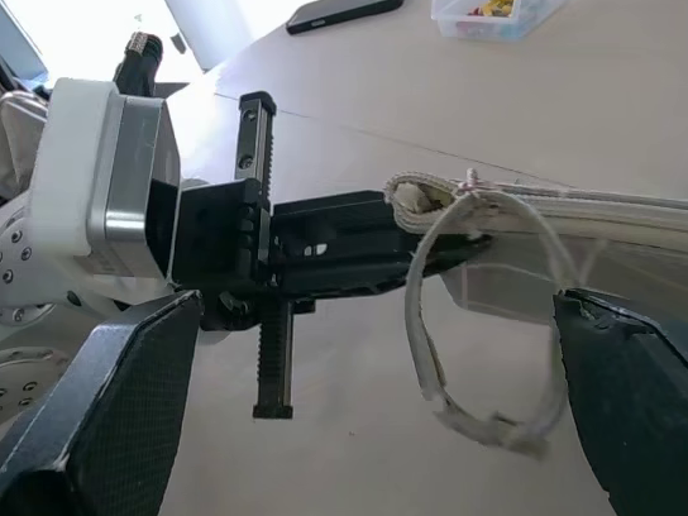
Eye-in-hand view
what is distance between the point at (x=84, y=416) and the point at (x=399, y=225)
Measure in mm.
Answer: 115 millimetres
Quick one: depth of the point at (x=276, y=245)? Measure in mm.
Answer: 179 millimetres
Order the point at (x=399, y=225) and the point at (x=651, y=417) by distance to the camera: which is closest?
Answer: the point at (x=651, y=417)
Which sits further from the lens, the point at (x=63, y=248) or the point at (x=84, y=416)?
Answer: the point at (x=63, y=248)
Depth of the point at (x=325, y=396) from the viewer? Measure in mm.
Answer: 252 millimetres
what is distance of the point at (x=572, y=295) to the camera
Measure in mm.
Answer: 96 millimetres
